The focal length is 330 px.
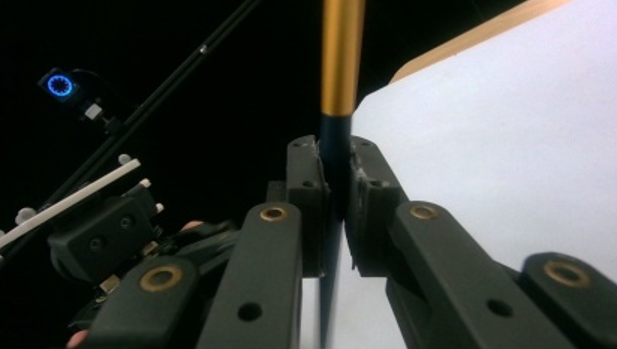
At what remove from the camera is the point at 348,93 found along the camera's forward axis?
0.090m

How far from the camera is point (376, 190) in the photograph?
79 mm

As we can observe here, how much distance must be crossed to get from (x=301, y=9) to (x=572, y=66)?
117.9 cm

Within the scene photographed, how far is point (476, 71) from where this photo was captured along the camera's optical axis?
347mm

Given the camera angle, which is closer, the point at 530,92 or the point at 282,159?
the point at 530,92

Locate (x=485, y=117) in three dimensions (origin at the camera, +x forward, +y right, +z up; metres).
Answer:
(0.281, 0.154, 0.049)

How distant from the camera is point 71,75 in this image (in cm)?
90.8

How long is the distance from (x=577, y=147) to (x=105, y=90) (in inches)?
43.35

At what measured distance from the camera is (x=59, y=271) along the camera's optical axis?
0.571 ft

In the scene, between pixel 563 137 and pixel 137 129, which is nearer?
pixel 563 137

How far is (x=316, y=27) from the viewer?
1.293m

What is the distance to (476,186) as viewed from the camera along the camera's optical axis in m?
0.235

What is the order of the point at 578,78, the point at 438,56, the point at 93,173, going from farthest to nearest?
1. the point at 93,173
2. the point at 438,56
3. the point at 578,78

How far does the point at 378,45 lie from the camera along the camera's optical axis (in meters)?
1.398

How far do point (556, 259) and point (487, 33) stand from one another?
465mm

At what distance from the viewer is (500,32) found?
1.335 feet

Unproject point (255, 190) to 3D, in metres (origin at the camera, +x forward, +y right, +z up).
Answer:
(1.143, -0.186, -0.058)

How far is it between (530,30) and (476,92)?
0.082 m

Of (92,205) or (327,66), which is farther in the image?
(92,205)

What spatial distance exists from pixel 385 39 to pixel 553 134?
4.249 ft

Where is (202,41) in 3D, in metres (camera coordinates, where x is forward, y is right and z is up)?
(1.078, -0.351, 0.444)

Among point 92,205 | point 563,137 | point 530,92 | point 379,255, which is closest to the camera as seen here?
point 379,255

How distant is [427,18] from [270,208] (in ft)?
4.709
